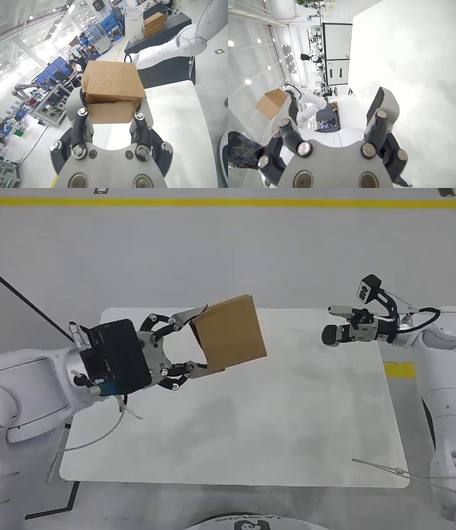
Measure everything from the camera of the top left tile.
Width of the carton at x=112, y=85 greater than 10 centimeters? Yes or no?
No
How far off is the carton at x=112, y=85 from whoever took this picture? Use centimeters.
10.5 centimeters
